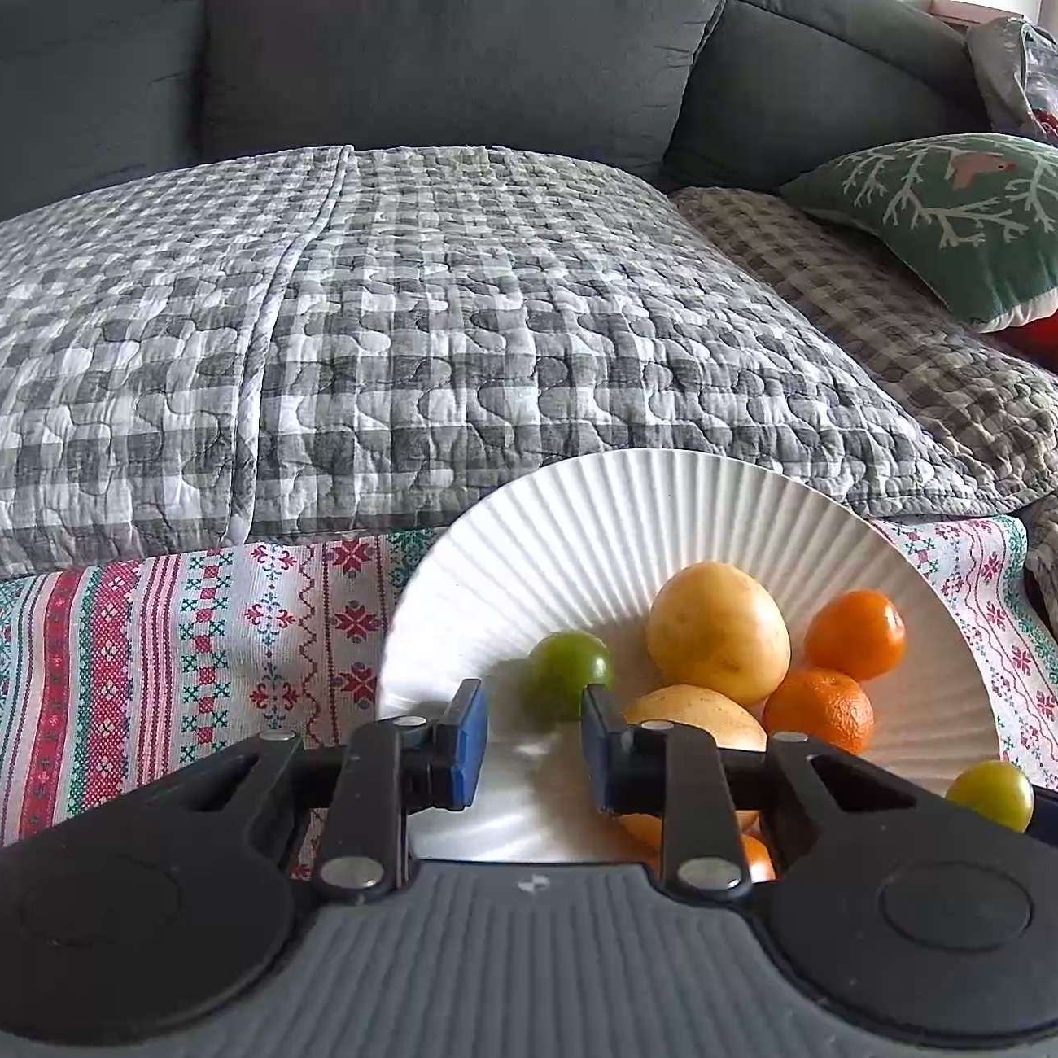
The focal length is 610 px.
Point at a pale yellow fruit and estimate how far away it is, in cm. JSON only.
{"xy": [714, 630], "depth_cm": 17.4}
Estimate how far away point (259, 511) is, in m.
0.222
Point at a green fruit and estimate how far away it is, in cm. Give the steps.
Position in the image: (566, 662)
Endpoints: (569, 631), (569, 719)
Span in the image = 719 − 631 = 88 px
Actual span ≈ 2.6 cm
Distance = focal length × actual span / span in the image = 610 × 2.6 / 88 = 18.0 cm
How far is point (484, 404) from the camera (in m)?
0.240
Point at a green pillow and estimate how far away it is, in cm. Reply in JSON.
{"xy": [964, 189], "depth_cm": 32.5}
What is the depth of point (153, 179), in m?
0.438
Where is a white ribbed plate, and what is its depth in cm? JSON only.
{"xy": [579, 541], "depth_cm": 21.3}
